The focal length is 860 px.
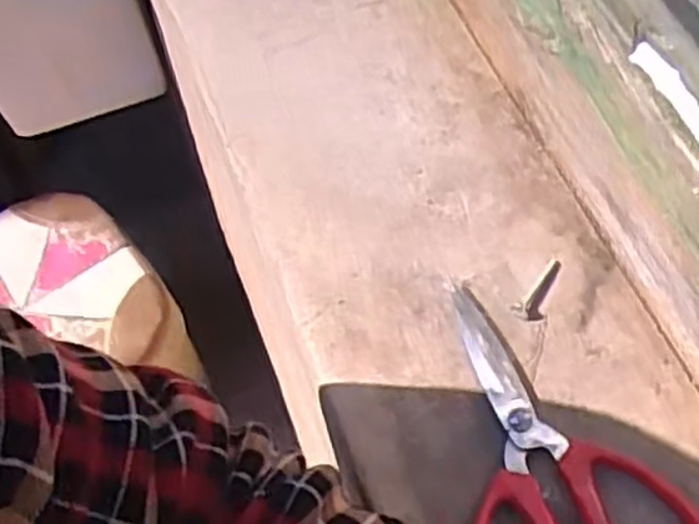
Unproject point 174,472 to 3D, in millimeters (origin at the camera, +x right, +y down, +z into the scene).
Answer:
(-49, 58, 240)

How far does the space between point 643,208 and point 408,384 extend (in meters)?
0.11

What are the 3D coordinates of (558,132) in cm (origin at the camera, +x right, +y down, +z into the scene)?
(8.6, -5.3, 35.6)

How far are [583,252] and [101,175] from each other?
1.57 meters

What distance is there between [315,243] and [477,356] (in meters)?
0.08

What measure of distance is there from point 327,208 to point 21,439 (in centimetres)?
19.1

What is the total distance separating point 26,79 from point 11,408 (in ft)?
3.69

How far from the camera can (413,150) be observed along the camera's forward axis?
374 mm

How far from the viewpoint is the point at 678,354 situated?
12.32 inches

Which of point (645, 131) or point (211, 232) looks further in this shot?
point (211, 232)

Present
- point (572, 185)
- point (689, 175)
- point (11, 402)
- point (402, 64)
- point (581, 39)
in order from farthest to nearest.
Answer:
point (402, 64), point (572, 185), point (581, 39), point (689, 175), point (11, 402)

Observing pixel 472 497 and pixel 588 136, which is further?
pixel 588 136

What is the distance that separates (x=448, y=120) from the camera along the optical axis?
1.263 feet

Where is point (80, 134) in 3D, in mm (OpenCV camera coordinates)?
(-527, -250, 1729)

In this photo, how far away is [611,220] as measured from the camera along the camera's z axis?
33.4cm

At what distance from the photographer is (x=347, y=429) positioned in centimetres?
31.6

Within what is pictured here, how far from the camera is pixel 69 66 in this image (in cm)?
120.8

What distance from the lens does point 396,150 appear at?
0.38 meters

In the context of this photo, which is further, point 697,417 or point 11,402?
point 697,417

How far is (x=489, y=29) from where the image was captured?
398 millimetres

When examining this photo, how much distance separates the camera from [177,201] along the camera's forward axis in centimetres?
179.6

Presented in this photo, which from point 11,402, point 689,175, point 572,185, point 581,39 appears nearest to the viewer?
point 11,402

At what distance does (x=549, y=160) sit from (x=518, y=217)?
0.03 metres
